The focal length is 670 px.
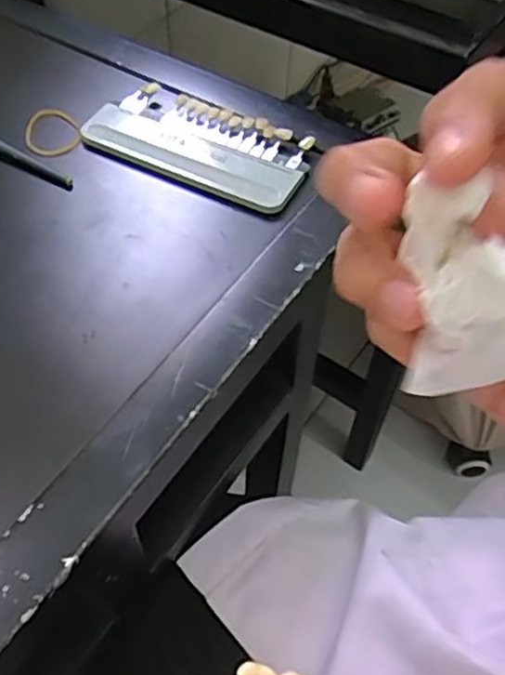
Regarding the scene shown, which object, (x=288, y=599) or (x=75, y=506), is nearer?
(x=75, y=506)

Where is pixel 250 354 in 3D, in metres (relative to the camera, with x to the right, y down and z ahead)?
(-0.002, 0.008, 0.340)

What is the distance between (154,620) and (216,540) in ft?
0.200

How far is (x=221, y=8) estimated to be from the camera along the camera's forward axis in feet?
1.583

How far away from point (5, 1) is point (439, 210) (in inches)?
19.98

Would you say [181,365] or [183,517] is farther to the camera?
[183,517]

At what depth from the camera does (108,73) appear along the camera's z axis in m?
0.476

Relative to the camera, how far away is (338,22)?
1.432ft

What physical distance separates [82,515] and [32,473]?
3.8 cm

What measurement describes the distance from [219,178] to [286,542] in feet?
0.733

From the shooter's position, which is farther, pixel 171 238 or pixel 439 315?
pixel 171 238

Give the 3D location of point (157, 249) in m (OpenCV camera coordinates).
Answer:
(-0.055, -0.050, 0.378)

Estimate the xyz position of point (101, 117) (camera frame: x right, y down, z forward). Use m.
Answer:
(-0.101, -0.148, 0.437)

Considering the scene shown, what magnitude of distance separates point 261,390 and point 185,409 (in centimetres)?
11.1

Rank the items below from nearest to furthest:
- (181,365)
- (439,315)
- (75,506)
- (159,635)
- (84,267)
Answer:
1. (439,315)
2. (75,506)
3. (181,365)
4. (84,267)
5. (159,635)

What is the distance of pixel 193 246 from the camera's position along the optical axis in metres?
0.380

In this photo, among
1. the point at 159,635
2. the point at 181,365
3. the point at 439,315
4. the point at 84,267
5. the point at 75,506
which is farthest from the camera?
the point at 159,635

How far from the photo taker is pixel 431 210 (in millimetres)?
143

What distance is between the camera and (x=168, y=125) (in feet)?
1.427

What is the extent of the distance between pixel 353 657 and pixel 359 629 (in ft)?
0.045

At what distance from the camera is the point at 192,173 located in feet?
1.342

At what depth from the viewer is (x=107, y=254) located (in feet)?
1.227

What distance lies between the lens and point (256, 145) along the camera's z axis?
0.431m
